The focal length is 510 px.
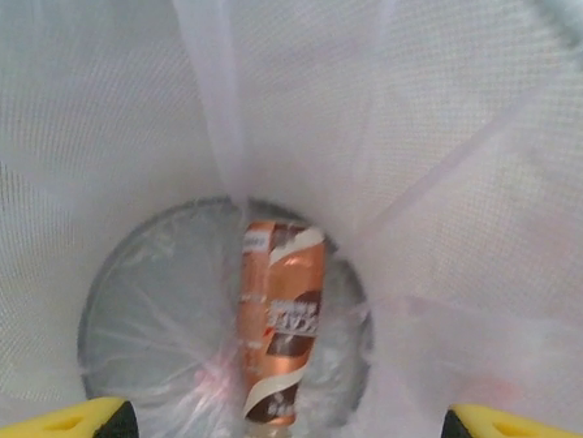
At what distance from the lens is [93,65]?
0.657 ft

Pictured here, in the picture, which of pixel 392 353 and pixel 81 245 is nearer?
pixel 81 245

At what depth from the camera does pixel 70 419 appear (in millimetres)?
79

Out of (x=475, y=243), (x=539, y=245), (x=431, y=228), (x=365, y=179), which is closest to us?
(x=539, y=245)

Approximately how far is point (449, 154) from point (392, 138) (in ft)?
0.101

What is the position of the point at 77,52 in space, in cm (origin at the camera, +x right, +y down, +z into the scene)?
(-8.0, -6.2, 19.1)

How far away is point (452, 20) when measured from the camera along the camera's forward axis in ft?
0.575

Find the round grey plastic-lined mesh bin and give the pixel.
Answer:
(528, 132)

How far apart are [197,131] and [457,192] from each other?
0.450 ft

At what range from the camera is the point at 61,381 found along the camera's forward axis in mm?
308

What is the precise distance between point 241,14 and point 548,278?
15.1cm

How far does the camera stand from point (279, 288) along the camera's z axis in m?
0.342

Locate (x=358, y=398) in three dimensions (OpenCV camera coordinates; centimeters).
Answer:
(5.0, 13.3, 37.5)

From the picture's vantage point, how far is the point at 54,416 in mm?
80

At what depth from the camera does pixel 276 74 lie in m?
0.230

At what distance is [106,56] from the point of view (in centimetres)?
20.0

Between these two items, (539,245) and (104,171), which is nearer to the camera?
(539,245)

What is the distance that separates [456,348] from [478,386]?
27mm
